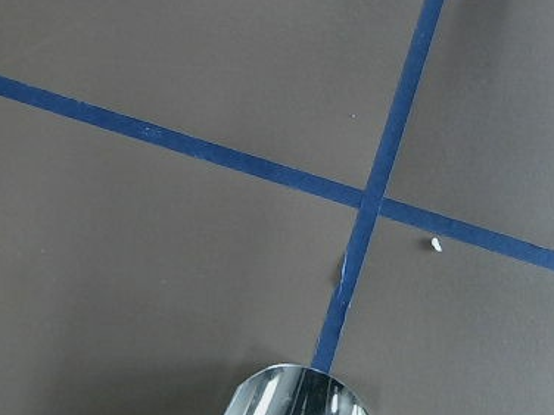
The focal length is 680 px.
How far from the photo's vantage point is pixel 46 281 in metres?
0.351

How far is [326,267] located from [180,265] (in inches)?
2.92

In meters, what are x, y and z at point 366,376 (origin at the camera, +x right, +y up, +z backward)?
(0.045, -0.085, -0.347)

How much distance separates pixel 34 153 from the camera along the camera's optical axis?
0.355 m

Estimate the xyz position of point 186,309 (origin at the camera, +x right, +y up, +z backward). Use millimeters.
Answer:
(-46, -52, -349)

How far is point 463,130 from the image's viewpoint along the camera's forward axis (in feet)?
1.159

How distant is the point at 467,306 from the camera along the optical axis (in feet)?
1.141

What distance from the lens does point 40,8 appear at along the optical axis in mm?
359

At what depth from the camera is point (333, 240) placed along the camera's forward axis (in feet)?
1.150

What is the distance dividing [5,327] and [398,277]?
0.654 feet

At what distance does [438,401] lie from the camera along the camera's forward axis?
0.345 meters

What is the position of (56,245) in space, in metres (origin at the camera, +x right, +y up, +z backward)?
(-0.112, -0.019, -0.352)

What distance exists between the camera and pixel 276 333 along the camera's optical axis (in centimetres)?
34.8

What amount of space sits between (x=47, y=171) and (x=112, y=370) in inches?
4.18

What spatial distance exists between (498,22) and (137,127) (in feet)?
0.655

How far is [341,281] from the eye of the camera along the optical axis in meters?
0.349

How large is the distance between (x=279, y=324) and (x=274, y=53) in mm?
141

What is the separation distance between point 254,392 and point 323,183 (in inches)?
4.28
